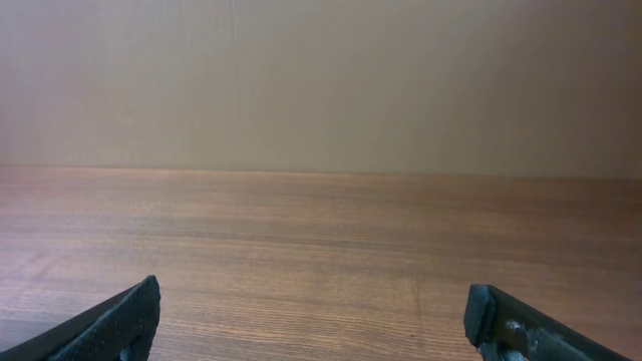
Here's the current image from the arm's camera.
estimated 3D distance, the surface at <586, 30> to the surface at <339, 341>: 0.57 m.
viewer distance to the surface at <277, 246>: 0.43 m.
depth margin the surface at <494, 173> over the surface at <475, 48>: 0.08 m.
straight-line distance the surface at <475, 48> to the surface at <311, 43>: 0.27 m.
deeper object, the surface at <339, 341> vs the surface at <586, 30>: The surface at <586, 30>.
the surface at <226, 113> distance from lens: 0.61 m.
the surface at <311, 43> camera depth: 0.54 m.
